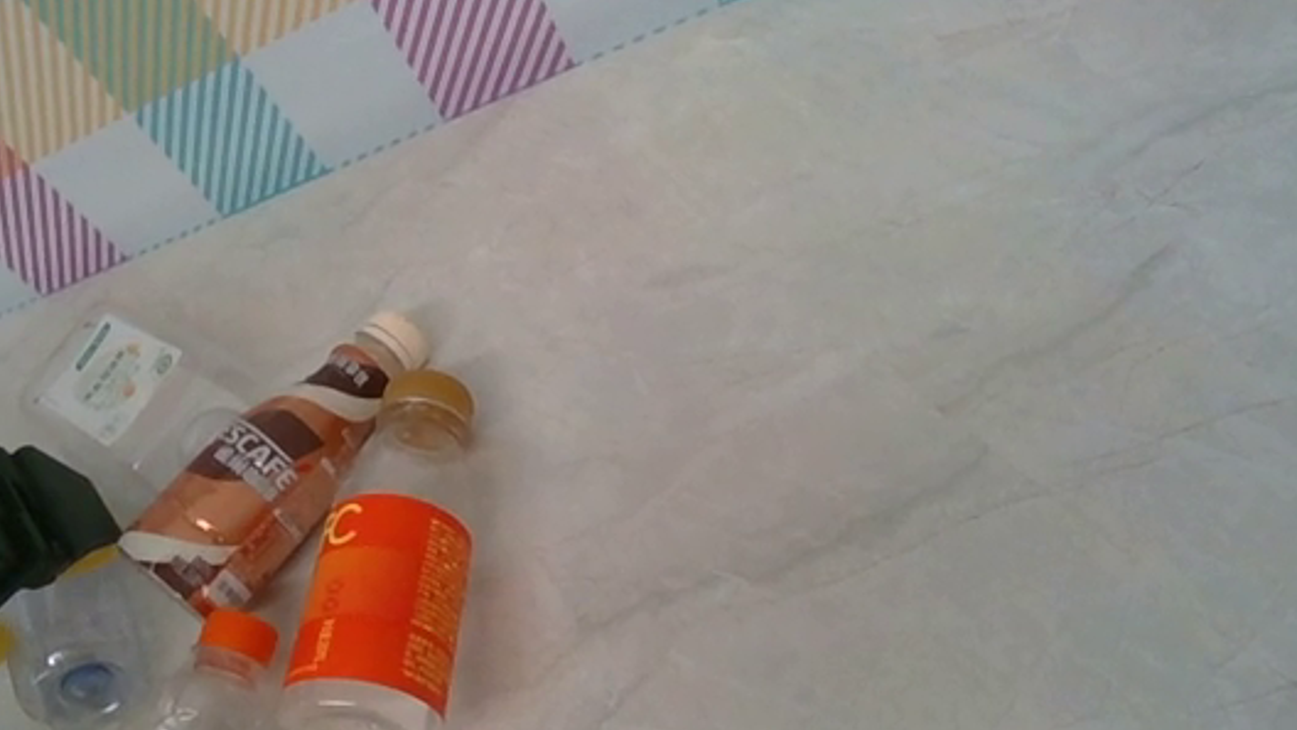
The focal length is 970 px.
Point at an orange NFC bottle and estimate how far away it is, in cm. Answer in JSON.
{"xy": [369, 684], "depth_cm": 31.9}
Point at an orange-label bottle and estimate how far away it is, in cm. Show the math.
Location: (384, 603)
Edge pixels: (313, 585), (460, 611)
Apparent size = √((460 - 313)² + (611 - 585)²) = 149 px
Actual size ≈ 5.4 cm
Depth = focal length × actual size / apparent size = 970 × 5.4 / 149 = 35.2 cm
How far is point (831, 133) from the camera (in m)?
0.430
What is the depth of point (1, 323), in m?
0.709
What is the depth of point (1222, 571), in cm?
27.5
